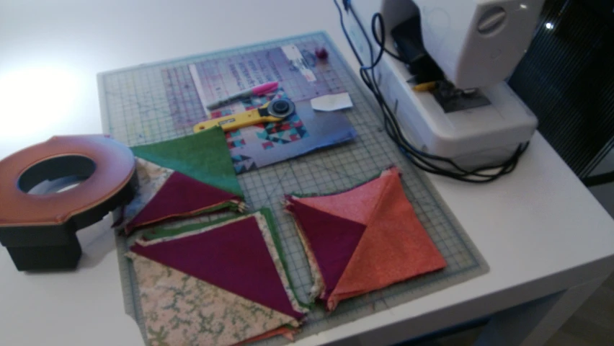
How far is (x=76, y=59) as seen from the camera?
994 mm

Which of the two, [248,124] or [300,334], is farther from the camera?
[248,124]

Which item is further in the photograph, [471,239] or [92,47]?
[92,47]

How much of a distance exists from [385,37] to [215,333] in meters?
0.60

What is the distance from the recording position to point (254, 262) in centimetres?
63

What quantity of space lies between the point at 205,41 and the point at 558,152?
87cm

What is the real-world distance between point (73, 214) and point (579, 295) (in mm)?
752

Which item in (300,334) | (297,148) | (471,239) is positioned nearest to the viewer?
(300,334)

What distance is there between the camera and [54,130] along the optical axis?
0.83 meters

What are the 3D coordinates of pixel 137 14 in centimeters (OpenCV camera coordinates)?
(-41, -38, 112)

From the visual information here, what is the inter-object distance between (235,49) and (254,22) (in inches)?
4.9

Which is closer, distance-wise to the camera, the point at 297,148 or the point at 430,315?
the point at 430,315

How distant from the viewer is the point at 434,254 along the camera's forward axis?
65 cm

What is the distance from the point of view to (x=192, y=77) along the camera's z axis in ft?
3.08

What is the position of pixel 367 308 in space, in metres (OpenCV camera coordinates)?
(0.08, 0.17, 0.60)

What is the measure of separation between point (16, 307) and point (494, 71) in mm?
716

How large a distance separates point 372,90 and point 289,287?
0.46m

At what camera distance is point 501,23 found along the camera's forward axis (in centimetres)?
62

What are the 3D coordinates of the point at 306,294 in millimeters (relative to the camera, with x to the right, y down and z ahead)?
(0, 157, 604)

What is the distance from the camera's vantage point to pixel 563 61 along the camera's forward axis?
1047 millimetres

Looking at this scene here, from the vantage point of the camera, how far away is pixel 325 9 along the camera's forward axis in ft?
3.72

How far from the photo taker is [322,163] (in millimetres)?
788

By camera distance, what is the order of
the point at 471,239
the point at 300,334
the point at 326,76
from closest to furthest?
the point at 300,334
the point at 471,239
the point at 326,76
